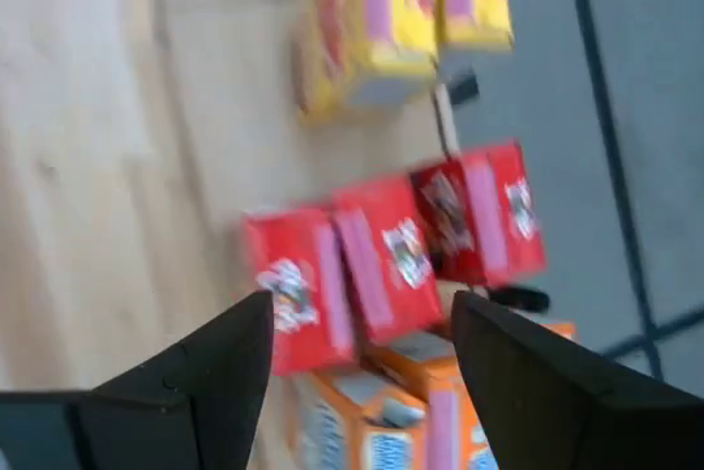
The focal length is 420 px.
Does the red boxes seen at (399, 255) lie left or right of the jaws?
right

Along the line the hand is pointing, how far ahead of the fingertips does the red boxes seen at (399, 255) lie? Roughly is fine.
approximately 66 mm

